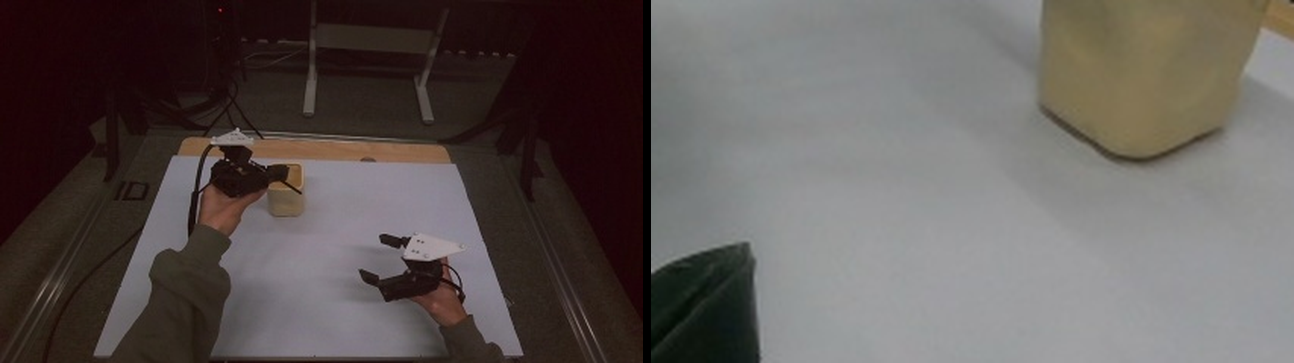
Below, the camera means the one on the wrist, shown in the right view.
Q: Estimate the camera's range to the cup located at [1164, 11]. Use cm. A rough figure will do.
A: 28 centimetres
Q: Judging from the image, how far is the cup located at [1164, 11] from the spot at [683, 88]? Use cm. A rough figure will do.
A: 26 centimetres
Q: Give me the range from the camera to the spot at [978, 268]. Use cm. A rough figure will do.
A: 27 centimetres
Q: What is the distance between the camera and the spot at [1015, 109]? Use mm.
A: 370 millimetres
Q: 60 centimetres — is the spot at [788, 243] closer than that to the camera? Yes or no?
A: Yes
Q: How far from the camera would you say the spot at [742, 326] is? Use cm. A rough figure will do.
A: 9 centimetres
